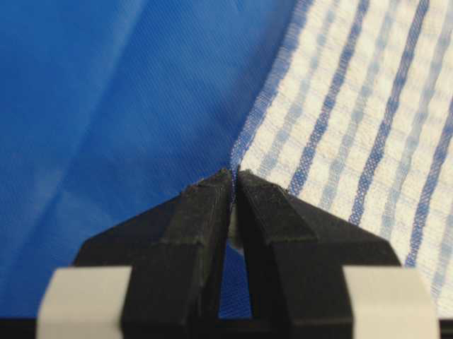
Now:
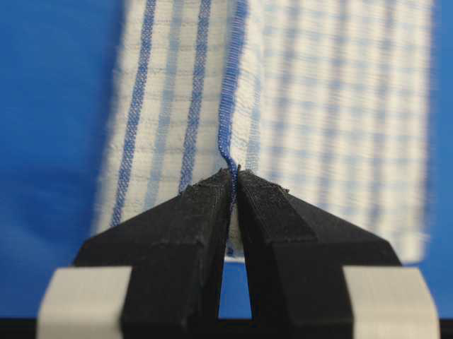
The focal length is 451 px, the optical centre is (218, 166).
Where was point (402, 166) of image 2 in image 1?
out of view
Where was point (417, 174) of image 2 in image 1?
out of view
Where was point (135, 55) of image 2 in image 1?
out of view
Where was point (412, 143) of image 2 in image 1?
out of view
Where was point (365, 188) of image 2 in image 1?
out of view
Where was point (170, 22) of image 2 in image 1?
out of view
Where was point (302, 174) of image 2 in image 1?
out of view
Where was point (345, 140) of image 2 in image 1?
out of view
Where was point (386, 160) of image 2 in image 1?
out of view
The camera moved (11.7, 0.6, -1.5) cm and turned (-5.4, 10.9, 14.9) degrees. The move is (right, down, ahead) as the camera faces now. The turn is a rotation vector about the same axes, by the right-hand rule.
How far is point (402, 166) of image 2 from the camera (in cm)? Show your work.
Match in image 1: out of view, so can't triangulate
Estimated depth ≈ 23.8 cm
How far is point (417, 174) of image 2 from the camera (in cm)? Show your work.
Match in image 1: out of view, so can't triangulate
Estimated depth ≈ 23.8 cm
